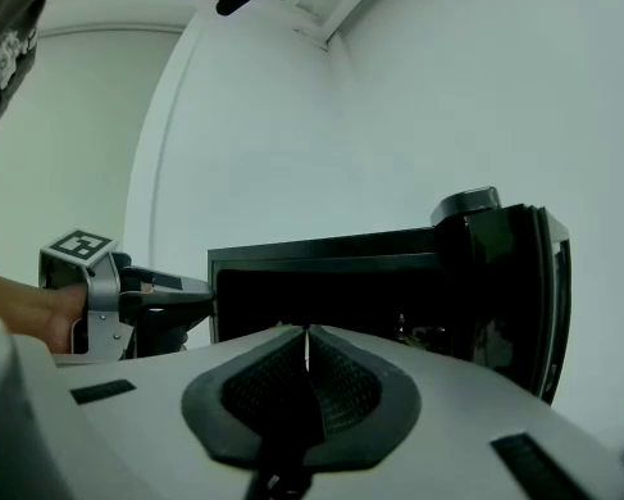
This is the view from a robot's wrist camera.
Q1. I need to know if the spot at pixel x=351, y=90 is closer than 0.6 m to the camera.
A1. No

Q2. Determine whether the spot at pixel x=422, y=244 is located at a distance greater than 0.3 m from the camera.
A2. No

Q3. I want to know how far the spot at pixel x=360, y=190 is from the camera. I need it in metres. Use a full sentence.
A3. The distance from the camera to the spot at pixel x=360, y=190 is 0.972 m.

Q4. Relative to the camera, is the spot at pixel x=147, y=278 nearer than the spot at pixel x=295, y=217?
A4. Yes

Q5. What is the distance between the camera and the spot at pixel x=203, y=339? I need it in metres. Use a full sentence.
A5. The distance from the camera to the spot at pixel x=203, y=339 is 0.629 m.

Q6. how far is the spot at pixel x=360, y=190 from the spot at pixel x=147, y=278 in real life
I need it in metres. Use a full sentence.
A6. The estimated distance from the spot at pixel x=360, y=190 to the spot at pixel x=147, y=278 is 0.971 m.

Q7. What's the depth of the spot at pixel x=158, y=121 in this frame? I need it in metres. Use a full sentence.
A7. The photo places the spot at pixel x=158, y=121 at a depth of 0.569 m.

